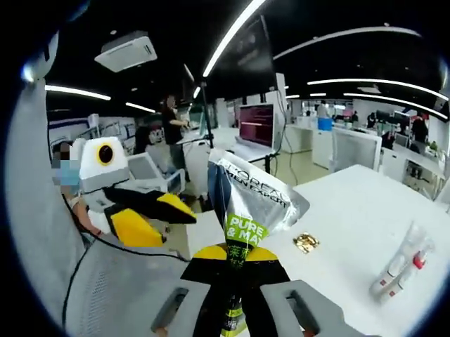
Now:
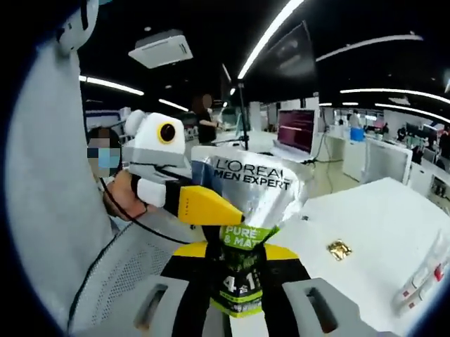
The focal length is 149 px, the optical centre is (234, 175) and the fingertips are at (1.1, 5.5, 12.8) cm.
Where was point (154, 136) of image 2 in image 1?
[94, 160]
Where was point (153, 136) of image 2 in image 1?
[93, 160]
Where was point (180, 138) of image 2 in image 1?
[119, 156]
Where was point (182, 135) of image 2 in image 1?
[121, 152]
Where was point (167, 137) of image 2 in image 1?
[106, 159]
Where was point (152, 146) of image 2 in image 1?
[95, 170]
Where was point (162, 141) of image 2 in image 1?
[102, 163]
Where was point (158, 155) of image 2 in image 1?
[102, 177]
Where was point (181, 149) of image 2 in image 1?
[122, 166]
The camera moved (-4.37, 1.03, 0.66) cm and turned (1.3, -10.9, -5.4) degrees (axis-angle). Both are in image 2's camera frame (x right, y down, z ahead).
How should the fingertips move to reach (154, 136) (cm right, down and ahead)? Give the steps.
In image 1: (94, 160)
Lens distortion: too large to triangulate
Estimated depth: about 14.4 cm
Right of the camera: about -8.9 cm
Down from the camera: about -4.4 cm
From the fingertips = (right, down, depth) - fingertips = (-8.9, -4.4, 14.4) - (1.1, 5.5, 12.8) = (-10.0, -9.9, 1.6) cm
If I closed now, would that point be between the fingertips? no
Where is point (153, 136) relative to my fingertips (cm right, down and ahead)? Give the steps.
In image 1: (93, 160)
Lens distortion: too large to triangulate
Estimated depth: about 14.4 cm
Right of the camera: about -9.0 cm
Down from the camera: about -4.4 cm
From the fingertips = (right, down, depth) - fingertips = (-9.0, -4.4, 14.4) - (1.1, 5.5, 12.8) = (-10.1, -9.9, 1.6) cm
If I closed now, would that point be between the fingertips? no
